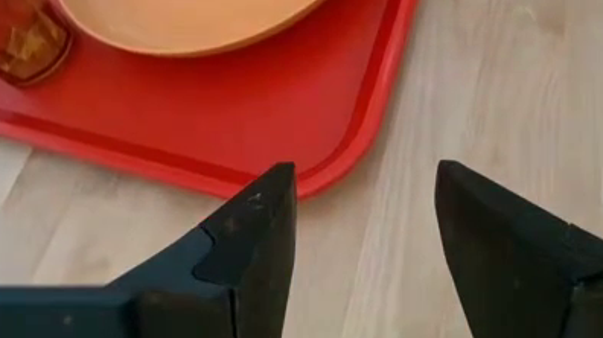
Is the tray at [287, 116] sitting left or right of the fingertips?
left
Still short of the tray at [287, 116] after the jaws advance 0.08 metres straight ahead? Answer yes or no.
yes
